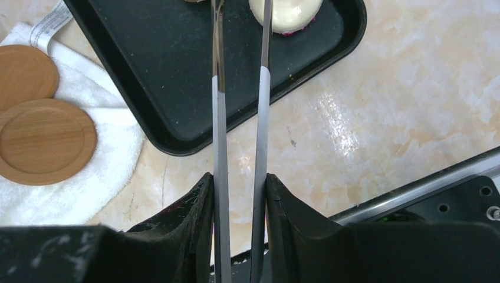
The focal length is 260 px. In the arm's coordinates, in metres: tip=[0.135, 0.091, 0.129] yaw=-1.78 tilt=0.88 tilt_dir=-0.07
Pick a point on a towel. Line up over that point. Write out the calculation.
Towel: pixel (61, 203)
Spot straight below the gripper: (263, 162)
Gap right in the picture ≈ -0.207 m
Gap up in the picture ≈ -0.043 m
Picture right, in the arm's axes = (cos(yaw), sin(yaw)) = (cos(-1.78), sin(-1.78)) = (-0.208, -0.978)
Picture up, in the arm's axes = (-sin(yaw), cos(yaw)) = (0.978, -0.208)
Move = gap right × picture right + gap up × picture up = -0.207 × (-0.208, -0.978) + (-0.043) × (0.978, -0.208) = (0.001, 0.211) m
Goal = tip + move = (0.135, 0.091) + (0.001, 0.211) = (0.136, 0.302) m
Length of the move = √(0.001² + 0.211²) = 0.211 m
Already lined up (within 0.02 m)? 0.211 ≥ 0.02, so no
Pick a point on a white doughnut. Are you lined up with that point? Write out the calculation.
White doughnut: pixel (294, 12)
Spot straight below the gripper: (263, 162)
Gap right in the picture ≈ 0.031 m
Gap up in the picture ≈ 0.133 m
Picture right, in the arm's axes = (cos(yaw), sin(yaw)) = (cos(-1.78), sin(-1.78)) = (-0.208, -0.978)
Picture up, in the arm's axes = (-sin(yaw), cos(yaw)) = (0.978, -0.208)
Move = gap right × picture right + gap up × picture up = 0.031 × (-0.208, -0.978) + 0.133 × (0.978, -0.208) = (0.124, -0.058) m
Goal = tip + move = (0.135, 0.091) + (0.124, -0.058) = (0.259, 0.033) m
Length of the move = √(0.124² + (-0.058)²) = 0.137 m
Lined up (within 0.02 m)? 0.137 ≥ 0.02, so no
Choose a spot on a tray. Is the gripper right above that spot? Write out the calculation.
Tray: pixel (148, 35)
Spot straight below the gripper: (263, 162)
Gap right in the picture ≈ -0.125 m
Gap up in the picture ≈ 0.137 m
Picture right, in the arm's axes = (cos(yaw), sin(yaw)) = (cos(-1.78), sin(-1.78)) = (-0.208, -0.978)
Picture up, in the arm's axes = (-sin(yaw), cos(yaw)) = (0.978, -0.208)
Move = gap right × picture right + gap up × picture up = -0.125 × (-0.208, -0.978) + 0.137 × (0.978, -0.208) = (0.160, 0.094) m
Goal = tip + move = (0.135, 0.091) + (0.160, 0.094) = (0.295, 0.185) m
Length of the move = √(0.160² + 0.094²) = 0.186 m
Lined up (within 0.02 m)? 0.186 ≥ 0.02, so no
